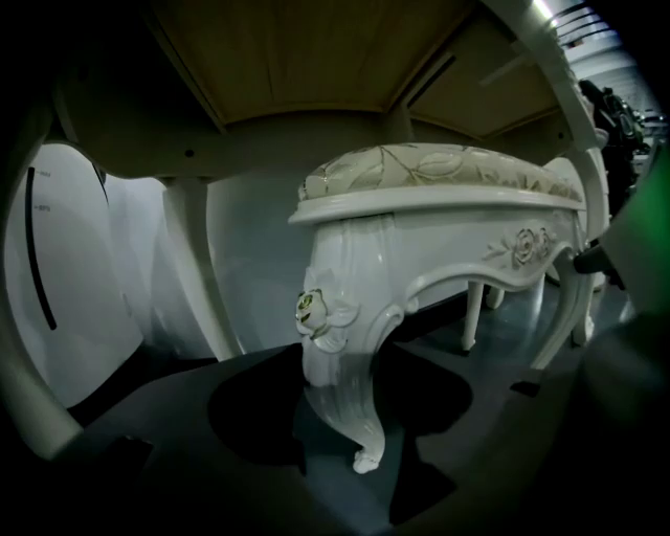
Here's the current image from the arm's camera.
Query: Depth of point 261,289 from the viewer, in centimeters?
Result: It's roughly 35.4 cm from the lens.
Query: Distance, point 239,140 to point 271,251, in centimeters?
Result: Best guess: 23.9 cm.
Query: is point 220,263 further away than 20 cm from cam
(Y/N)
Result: Y.
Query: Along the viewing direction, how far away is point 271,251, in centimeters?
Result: 33.9 cm, roughly.
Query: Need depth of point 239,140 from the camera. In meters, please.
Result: It's 0.223 m away.
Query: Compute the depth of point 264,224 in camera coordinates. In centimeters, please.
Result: I'd estimate 32.1 cm.
